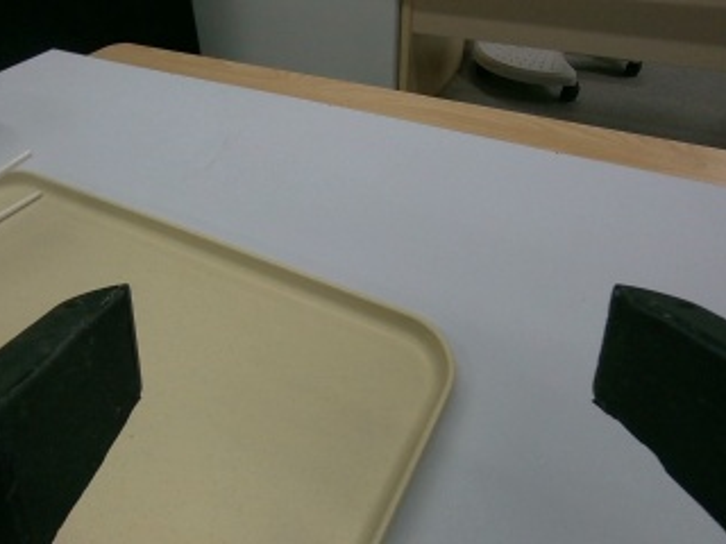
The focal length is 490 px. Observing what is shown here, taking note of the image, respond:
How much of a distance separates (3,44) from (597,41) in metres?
1.370

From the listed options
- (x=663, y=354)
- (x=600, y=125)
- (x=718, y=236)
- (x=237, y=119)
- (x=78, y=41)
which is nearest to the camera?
(x=663, y=354)

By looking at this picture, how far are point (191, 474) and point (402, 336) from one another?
118 mm

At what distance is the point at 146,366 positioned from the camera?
9.49 inches

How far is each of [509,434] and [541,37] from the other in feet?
4.184

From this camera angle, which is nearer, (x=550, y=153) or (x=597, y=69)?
(x=550, y=153)

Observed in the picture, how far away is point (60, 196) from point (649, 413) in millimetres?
378

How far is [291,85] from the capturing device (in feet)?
1.699

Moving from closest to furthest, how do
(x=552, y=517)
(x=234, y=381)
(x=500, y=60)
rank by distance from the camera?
1. (x=552, y=517)
2. (x=234, y=381)
3. (x=500, y=60)

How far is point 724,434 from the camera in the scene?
0.076 m

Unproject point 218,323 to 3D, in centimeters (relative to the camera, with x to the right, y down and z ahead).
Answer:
(-7.8, 2.8, 26.1)

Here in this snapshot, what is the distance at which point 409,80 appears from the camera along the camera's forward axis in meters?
1.467

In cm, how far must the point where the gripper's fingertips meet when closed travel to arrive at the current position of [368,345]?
14.2

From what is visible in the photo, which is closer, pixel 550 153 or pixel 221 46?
pixel 550 153

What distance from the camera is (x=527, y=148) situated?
390mm

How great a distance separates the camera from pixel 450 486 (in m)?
0.202

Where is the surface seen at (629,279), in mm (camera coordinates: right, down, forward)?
(148, 4, 287)

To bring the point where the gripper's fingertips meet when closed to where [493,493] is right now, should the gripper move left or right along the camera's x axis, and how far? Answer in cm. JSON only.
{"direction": "right", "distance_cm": 5.2}

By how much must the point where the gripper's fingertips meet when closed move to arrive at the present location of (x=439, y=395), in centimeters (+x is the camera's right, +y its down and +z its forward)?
(3.4, 4.9, 11.0)

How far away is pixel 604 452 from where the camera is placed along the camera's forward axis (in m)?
0.213

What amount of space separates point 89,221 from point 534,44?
1.245m

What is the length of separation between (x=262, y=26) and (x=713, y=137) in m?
1.366

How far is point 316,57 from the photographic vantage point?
4.916 ft

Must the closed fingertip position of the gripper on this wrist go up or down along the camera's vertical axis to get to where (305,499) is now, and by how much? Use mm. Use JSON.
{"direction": "down", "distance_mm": 85}

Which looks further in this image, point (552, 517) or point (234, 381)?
point (234, 381)

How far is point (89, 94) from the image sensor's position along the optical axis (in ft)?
1.581

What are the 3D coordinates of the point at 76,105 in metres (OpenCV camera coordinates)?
(-0.283, -0.165, 0.462)
